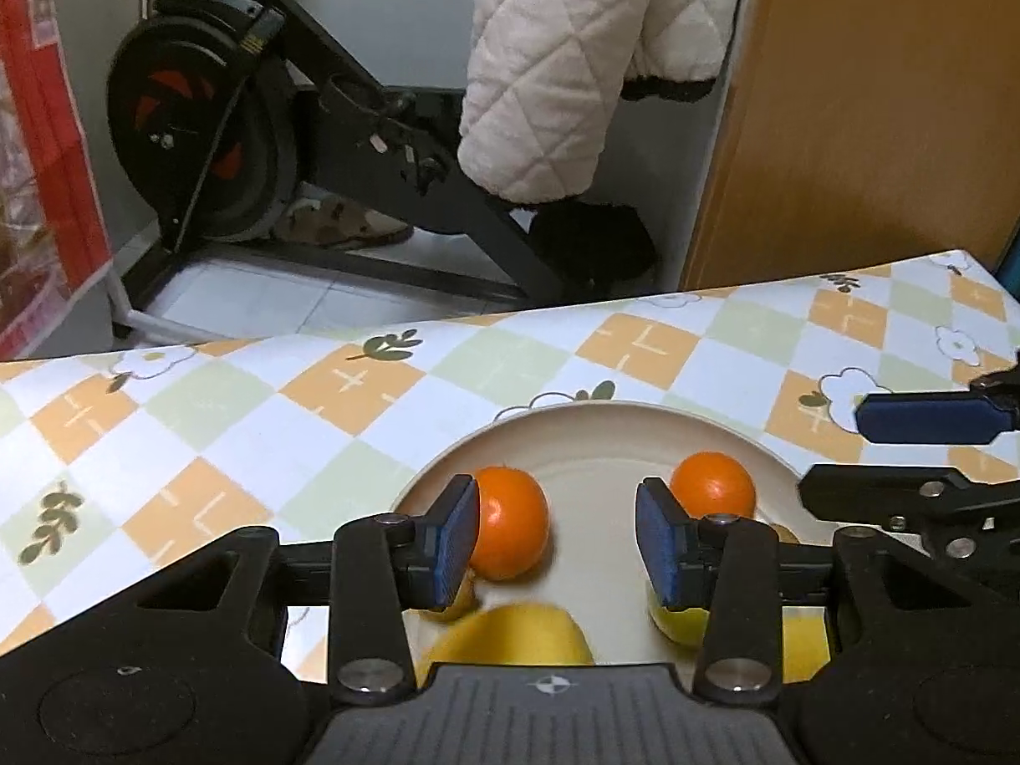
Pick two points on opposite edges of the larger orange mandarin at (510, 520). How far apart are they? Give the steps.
True size ≈ 4.2 cm
Opposite edges: (508, 578), (513, 468)
Size in the image = √((513 − 508)² + (578 − 468)²) = 110 px
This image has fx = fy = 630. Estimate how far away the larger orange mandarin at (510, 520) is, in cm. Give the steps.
Depth = focal length × true size / size in the image = 630 × 4.2 / 110 = 24.1 cm
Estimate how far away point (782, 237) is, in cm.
55.7
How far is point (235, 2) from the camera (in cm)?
77.4
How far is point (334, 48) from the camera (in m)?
0.831
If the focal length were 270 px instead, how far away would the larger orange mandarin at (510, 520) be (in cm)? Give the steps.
Depth = focal length × true size / size in the image = 270 × 4.2 / 110 = 10.3 cm
